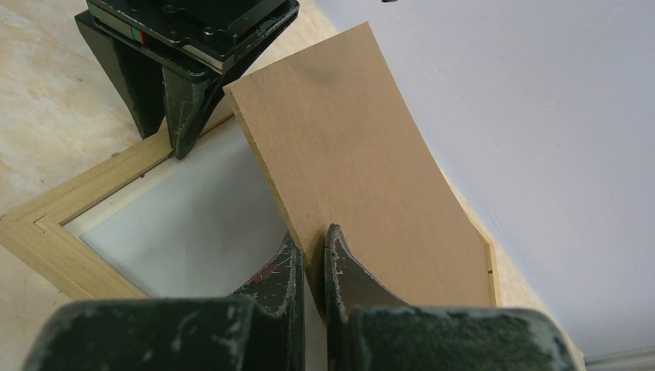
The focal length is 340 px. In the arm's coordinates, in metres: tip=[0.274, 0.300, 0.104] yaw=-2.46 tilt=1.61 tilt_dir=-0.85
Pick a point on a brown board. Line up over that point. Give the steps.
Brown board: pixel (348, 165)
Spot straight below the gripper: (225, 298)
Offset right in the image: about 0.024 m
Offset up in the image: about 0.063 m
Image right, in the arm's axes = (cos(yaw), sin(yaw)) = (cos(-2.46), sin(-2.46)) = (-0.777, -0.630)
Image up, in the arm's axes = (-sin(yaw), cos(yaw)) = (0.630, -0.777)
Move = offset right * image right + offset up * image up = 0.024 * (-0.777, -0.630) + 0.063 * (0.630, -0.777) = (0.021, -0.064) m
Target = tip + move = (0.274, 0.300) + (0.021, -0.064) = (0.295, 0.236) m
Length of the move = sqrt(0.021^2 + (-0.064)^2) = 0.067 m
Lined up already (within 0.02 m)? 0.067 >= 0.02, so no
